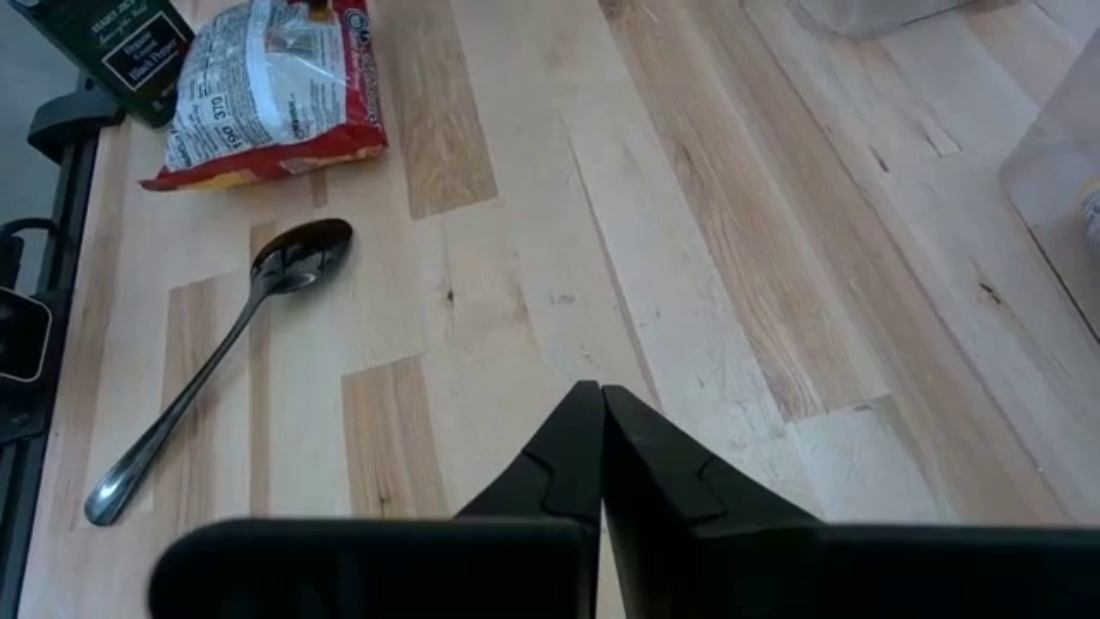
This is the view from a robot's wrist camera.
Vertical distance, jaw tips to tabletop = 4.7 in.
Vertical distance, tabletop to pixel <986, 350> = 0.0 in.
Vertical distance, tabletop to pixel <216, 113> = 1.8 in.
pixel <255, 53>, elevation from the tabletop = 1.9 in.
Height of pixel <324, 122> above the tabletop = 1.2 in.
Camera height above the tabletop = 8.9 in.
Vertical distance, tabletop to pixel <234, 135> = 1.5 in.
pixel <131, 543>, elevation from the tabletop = 0.0 in.
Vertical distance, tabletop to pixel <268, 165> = 0.9 in.
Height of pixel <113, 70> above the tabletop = 1.6 in.
